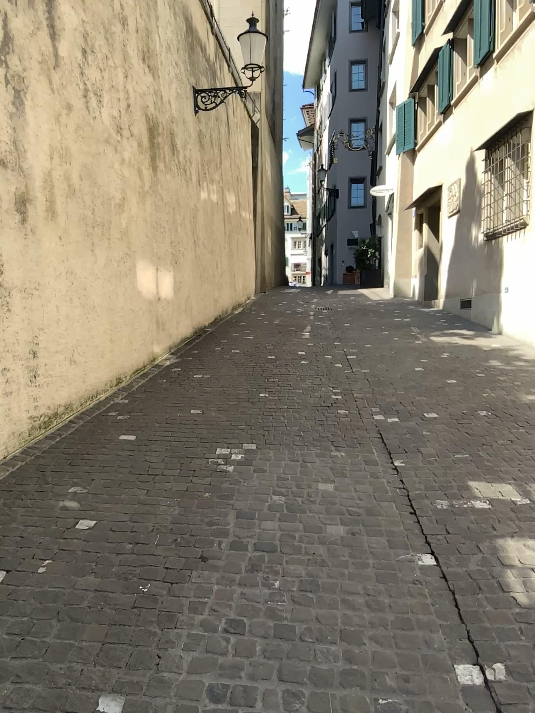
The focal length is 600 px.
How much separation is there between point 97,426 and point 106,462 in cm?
84

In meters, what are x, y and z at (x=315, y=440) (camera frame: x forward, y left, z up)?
(4.46, -0.35, -0.64)

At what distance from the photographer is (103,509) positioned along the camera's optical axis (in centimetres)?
317

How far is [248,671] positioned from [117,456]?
2200mm

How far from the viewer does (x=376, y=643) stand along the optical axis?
7.23 ft

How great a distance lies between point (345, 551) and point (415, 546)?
36 cm

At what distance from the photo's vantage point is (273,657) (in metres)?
2.10

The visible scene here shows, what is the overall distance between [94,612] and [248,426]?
2556 mm

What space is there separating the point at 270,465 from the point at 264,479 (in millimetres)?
244

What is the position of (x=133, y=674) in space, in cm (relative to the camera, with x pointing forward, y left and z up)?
(198, 45, -106)

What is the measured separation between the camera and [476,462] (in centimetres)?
397

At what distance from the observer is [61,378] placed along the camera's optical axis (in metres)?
4.60

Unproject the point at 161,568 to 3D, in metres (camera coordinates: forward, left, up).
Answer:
(2.65, 0.48, -0.95)

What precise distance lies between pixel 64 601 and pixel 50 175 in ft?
11.0

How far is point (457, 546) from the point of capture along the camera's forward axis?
9.57 ft

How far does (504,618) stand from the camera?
2.35m

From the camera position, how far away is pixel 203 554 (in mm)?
2787

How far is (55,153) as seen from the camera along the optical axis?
470 centimetres
